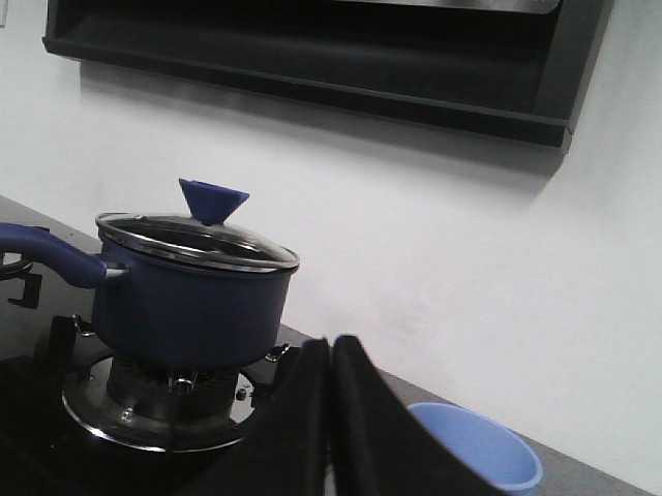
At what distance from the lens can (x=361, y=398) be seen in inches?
3.34

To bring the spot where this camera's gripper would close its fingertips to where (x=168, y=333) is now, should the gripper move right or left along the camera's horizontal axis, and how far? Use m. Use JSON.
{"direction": "left", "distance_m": 0.124}

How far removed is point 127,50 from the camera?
2.676 feet

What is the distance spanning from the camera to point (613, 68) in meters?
0.512

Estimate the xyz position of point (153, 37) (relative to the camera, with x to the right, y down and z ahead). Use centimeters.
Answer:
(-28.5, -31.3, 80.1)

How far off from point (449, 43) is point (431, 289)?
0.926ft

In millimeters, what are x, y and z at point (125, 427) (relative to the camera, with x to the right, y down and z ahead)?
(-158, 143, 385)

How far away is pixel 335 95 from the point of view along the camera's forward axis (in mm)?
605

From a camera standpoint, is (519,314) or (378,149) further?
(378,149)

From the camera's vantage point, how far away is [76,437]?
1.225 feet

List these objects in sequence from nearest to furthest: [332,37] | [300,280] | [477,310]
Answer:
[477,310]
[332,37]
[300,280]

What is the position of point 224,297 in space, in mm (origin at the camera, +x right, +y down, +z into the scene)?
(-83, 45, 382)

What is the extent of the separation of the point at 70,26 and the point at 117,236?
0.720m

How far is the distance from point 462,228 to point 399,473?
54.8 centimetres

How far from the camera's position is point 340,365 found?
97 mm

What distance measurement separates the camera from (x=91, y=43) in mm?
860

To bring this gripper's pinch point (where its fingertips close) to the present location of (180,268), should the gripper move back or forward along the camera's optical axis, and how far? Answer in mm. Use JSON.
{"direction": "forward", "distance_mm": 248}

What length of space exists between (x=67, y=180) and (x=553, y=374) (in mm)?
901

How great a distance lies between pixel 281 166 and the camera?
0.725m

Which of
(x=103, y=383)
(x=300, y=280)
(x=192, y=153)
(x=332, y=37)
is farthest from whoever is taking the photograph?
(x=192, y=153)

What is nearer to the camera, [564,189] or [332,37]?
[564,189]

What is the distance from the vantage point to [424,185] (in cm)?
61.6

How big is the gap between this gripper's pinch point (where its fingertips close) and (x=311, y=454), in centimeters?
4.8

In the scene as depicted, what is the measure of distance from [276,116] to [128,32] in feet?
1.028

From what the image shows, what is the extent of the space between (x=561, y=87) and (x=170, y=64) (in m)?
0.546

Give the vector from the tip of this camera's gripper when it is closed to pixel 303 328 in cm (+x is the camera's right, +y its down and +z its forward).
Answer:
(-4.5, 9.5, 59.0)

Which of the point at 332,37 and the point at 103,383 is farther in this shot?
the point at 332,37
